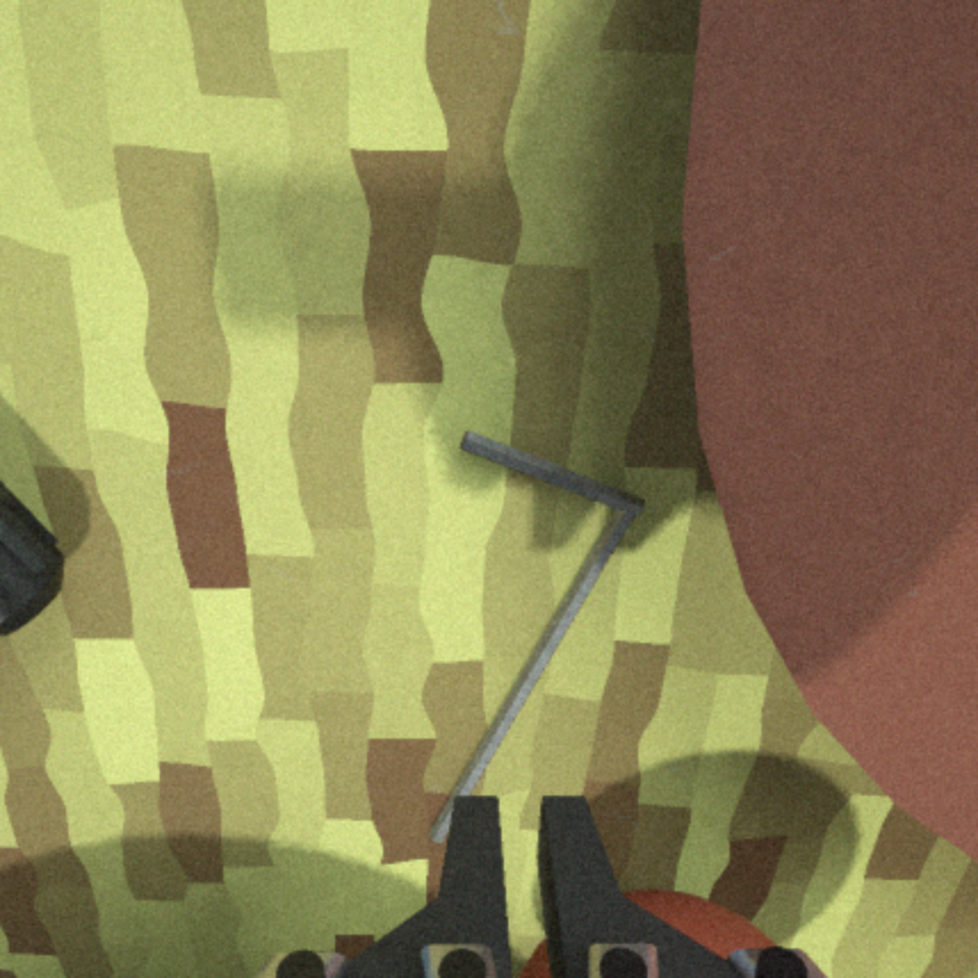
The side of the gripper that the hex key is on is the right.
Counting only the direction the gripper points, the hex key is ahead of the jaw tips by 3.7 centimeters.
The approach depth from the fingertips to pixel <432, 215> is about 4.1 centimeters.
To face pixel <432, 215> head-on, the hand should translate 1.0 centimeters to the left and 6.4 centimeters up.
